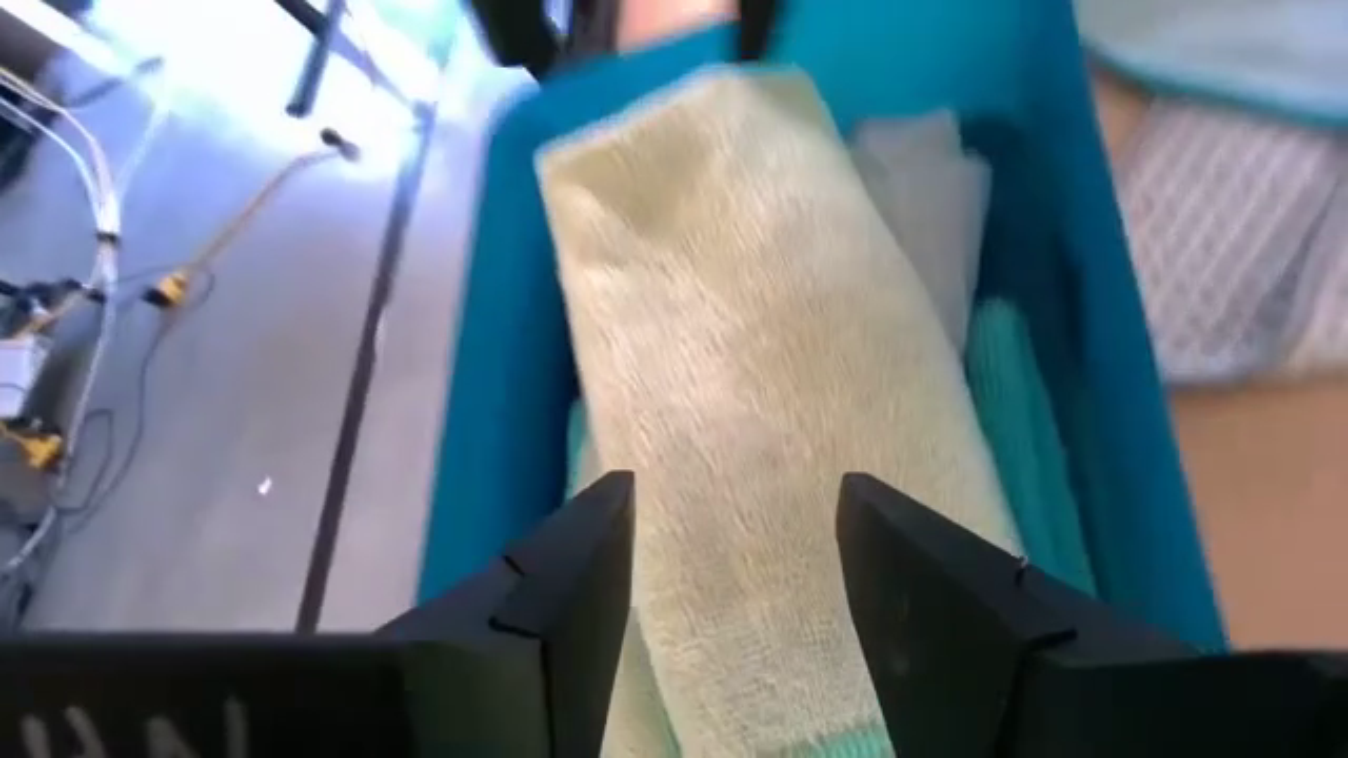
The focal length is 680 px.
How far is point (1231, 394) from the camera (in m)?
0.180
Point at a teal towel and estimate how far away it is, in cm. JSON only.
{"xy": [1037, 451], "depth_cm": 17.6}
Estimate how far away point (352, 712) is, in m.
0.035
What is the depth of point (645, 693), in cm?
16.3
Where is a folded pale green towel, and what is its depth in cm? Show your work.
Position in the image: (759, 358)
Endpoints: (585, 435), (968, 393)
Span in pixels = √((968 − 585)² + (435 − 393)²) = 385 px
Physical span ≈ 9.9 cm
Distance from the camera = focal length × physical span / span in pixels = 680 × 9.9 / 385 = 17.5 cm
